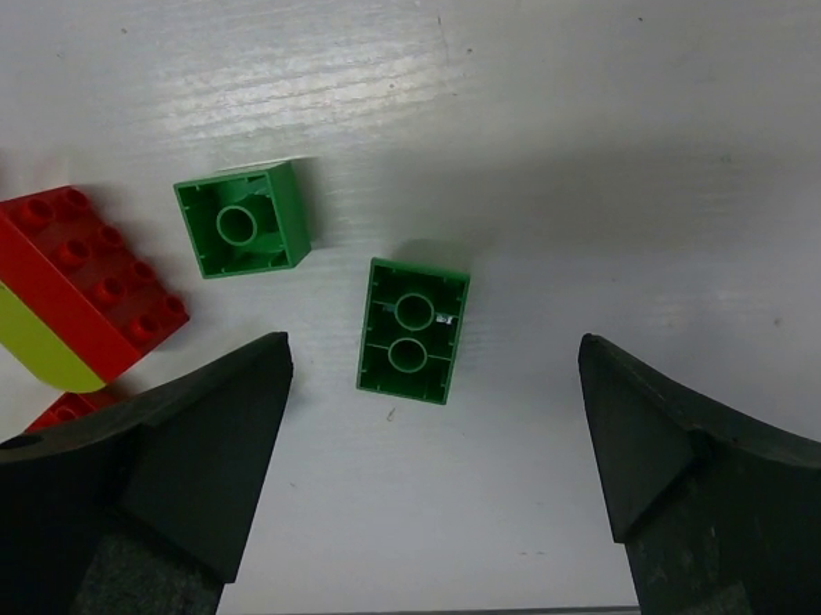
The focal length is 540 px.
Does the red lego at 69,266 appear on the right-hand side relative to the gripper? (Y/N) N
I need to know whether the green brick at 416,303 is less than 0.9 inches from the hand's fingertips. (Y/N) N
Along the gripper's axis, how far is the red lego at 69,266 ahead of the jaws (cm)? 3.2
